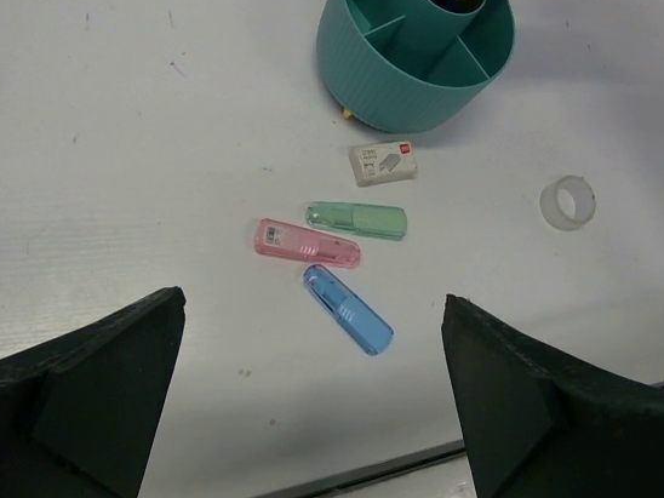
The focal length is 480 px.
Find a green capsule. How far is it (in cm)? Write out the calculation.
Position in the image: (358, 218)
Edges: (305, 215), (406, 224)
Size in pixels = sqrt((406 - 305)^2 + (224 - 215)^2) = 101 px
True size: about 8.5 cm
Depth = focal length * true size / size in pixels = 480 * 8.5 / 101 = 40.4 cm
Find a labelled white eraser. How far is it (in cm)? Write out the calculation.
Position in the image: (384, 161)
Edges: (352, 168), (413, 157)
Size in pixels = sqrt((413 - 352)^2 + (168 - 157)^2) = 62 px
True size: about 5.5 cm
Depth = focal length * true size / size in pixels = 480 * 5.5 / 62 = 42.6 cm
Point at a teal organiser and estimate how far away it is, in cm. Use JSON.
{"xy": [444, 51], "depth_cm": 36.2}
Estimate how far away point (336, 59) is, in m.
0.36
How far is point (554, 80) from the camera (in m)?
0.51
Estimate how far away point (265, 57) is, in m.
0.41
